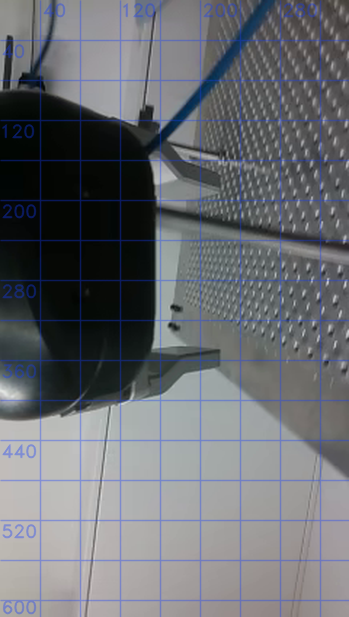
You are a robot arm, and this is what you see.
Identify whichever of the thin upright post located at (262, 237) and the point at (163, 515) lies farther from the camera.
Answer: the point at (163, 515)
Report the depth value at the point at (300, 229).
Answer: 0.35 meters
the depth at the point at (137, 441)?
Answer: 1.21 meters
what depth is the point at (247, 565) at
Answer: 1.36 meters
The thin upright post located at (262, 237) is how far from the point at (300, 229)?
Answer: 0.12 meters
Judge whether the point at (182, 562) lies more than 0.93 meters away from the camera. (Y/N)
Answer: Y
